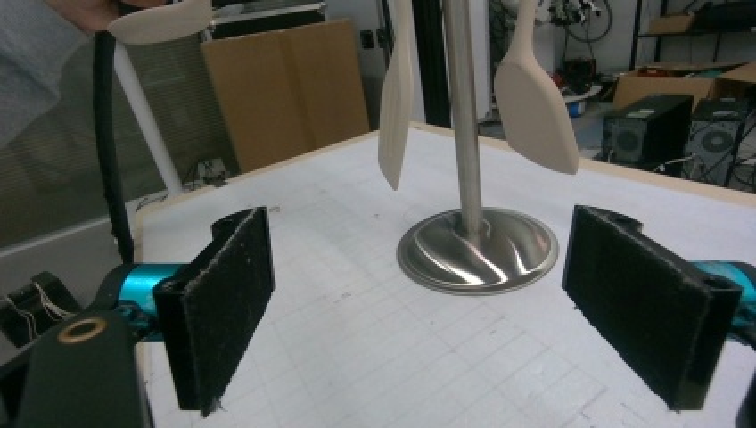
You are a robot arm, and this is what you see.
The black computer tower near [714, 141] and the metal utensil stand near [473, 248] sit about 156.1 cm from each other.
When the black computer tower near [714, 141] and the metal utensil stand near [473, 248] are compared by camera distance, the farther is the black computer tower.
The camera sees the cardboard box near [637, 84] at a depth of 228.7 cm.
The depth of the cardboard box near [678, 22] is 243.4 cm.
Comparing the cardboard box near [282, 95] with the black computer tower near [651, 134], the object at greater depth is the cardboard box.
